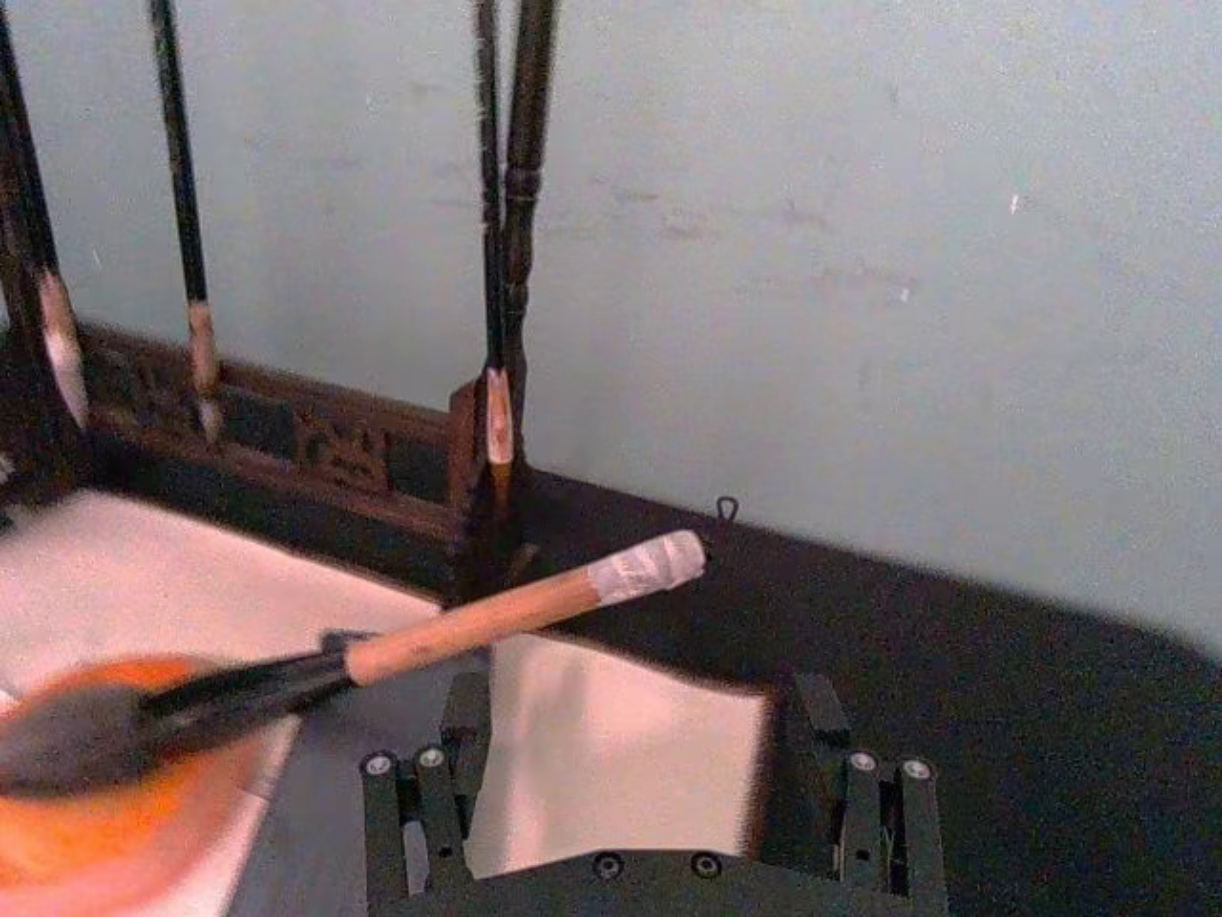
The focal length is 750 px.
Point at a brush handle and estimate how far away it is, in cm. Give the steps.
Pixel: (663, 562)
Edges: (348, 668), (702, 550)
Apparent size = sqrt((702 - 348)^2 + (668 - 550)^2) = 373 px
Actual size ≈ 11.5 cm
Distance = focal length * actual size / apparent size = 750 * 11.5 / 373 = 23.1 cm
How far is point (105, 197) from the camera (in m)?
0.525
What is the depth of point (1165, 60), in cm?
31.9
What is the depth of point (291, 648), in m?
0.334
